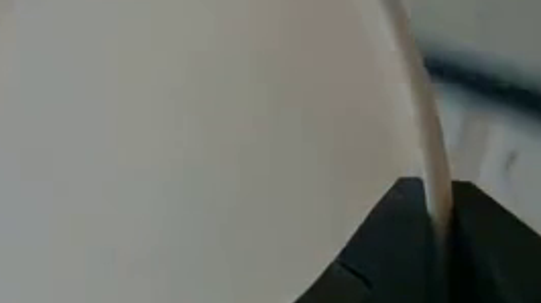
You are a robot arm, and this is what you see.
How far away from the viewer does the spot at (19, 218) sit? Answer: From the lens, the spot at (19, 218) is about 17.5 centimeters away.
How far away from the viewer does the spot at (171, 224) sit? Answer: From the lens, the spot at (171, 224) is about 15.2 centimeters away.
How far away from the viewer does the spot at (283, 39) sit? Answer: From the lens, the spot at (283, 39) is about 11.9 centimeters away.
